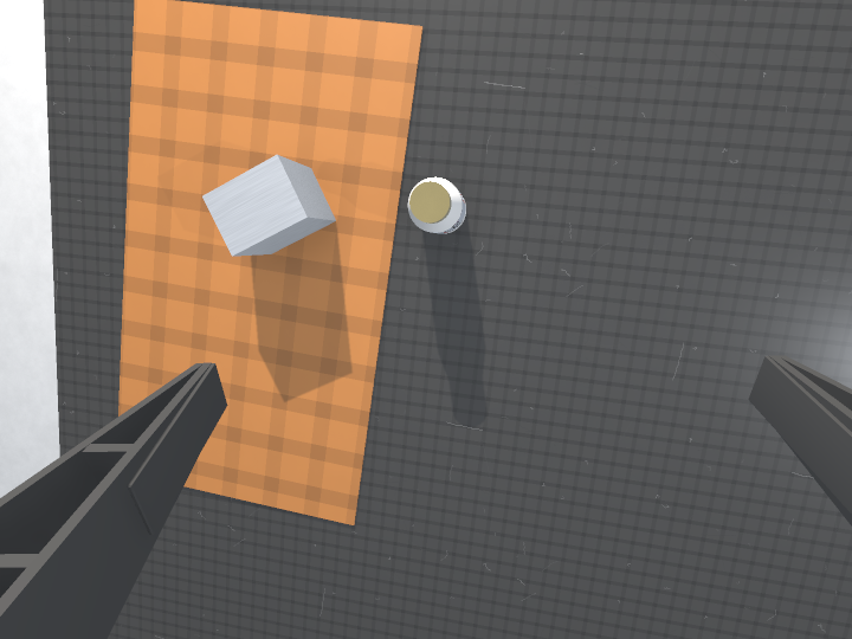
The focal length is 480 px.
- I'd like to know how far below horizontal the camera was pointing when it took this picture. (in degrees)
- approx. 78 degrees
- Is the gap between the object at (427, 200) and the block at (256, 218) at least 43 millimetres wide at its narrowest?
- yep
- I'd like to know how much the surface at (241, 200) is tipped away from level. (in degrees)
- approx. 0 degrees
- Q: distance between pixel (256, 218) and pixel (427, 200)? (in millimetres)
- approx. 145 millimetres
